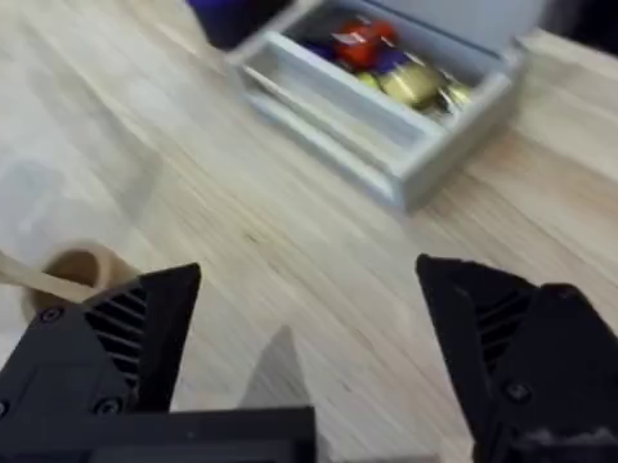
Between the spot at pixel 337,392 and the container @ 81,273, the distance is 177 mm.
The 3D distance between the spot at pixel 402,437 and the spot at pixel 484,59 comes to 229 mm.
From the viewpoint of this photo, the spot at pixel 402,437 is 240 mm away.
